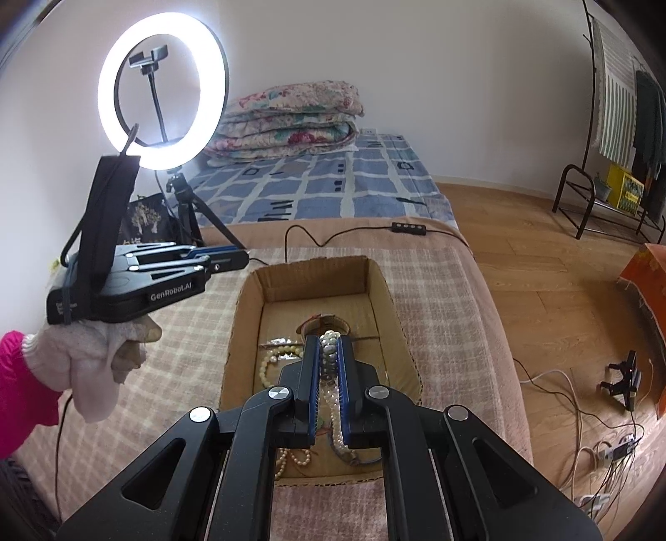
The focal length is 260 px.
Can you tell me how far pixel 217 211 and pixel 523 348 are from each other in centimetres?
97.7

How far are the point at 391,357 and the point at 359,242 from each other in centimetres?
24.9

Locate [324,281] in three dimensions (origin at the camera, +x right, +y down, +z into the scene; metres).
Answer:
(-0.005, 0.006, 0.351)

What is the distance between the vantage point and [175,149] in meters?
0.29

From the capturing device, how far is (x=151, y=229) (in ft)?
1.47

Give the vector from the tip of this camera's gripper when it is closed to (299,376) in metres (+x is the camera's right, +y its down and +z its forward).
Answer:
(-0.011, 0.000, -0.041)

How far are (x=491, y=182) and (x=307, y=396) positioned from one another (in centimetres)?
181.2

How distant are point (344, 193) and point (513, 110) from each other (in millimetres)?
1372

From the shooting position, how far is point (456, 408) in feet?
0.21

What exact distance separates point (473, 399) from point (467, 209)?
4.028ft

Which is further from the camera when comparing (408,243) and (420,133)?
(420,133)

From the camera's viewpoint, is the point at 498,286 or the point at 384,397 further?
the point at 498,286

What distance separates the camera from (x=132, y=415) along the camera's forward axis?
229mm

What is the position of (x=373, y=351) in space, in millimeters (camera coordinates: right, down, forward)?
(54, 88, 291)

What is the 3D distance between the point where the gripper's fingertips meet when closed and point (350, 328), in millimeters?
171

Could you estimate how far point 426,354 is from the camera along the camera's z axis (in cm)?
27.8

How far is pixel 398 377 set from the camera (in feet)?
0.78

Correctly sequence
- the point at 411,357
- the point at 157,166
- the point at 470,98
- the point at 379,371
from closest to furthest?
the point at 411,357 < the point at 379,371 < the point at 157,166 < the point at 470,98

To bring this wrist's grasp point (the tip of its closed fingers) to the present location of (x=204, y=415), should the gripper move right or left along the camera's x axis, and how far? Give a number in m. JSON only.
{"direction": "left", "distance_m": 0.039}

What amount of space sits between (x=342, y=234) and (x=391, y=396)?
42.8 centimetres

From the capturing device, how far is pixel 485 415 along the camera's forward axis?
0.20 m

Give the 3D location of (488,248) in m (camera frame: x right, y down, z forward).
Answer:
(0.683, -0.121, 0.936)

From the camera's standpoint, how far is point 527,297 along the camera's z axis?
0.71 metres

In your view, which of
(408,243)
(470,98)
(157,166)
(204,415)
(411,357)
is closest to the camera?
(204,415)

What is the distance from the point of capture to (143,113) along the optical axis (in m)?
0.62

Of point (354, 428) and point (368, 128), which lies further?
point (368, 128)

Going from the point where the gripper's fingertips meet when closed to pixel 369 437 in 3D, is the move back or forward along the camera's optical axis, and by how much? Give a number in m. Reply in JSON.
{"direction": "back", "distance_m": 0.064}
